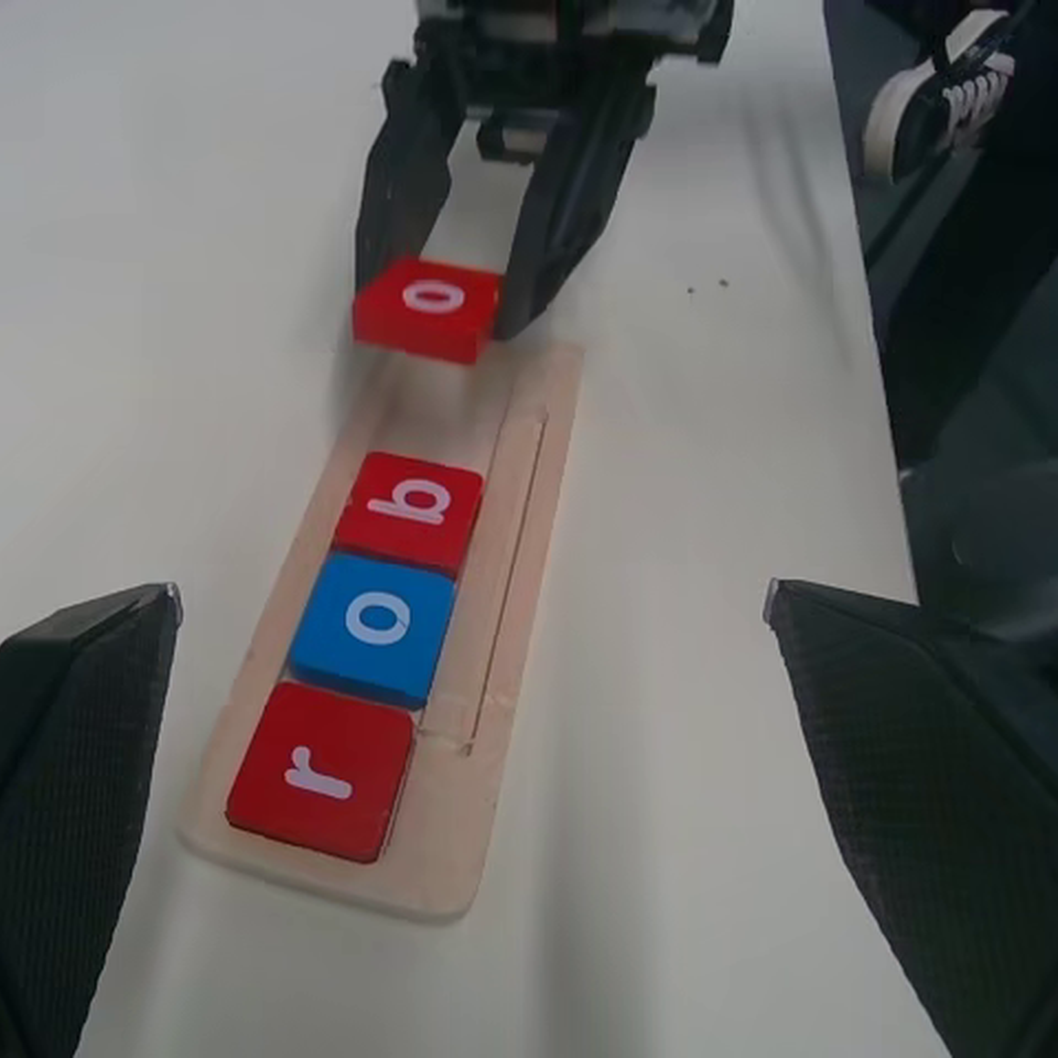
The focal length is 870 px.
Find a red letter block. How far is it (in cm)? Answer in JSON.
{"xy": [433, 309], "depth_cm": 19.5}
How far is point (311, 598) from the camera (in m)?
0.195
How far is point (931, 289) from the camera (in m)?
1.012
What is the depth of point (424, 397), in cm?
24.3
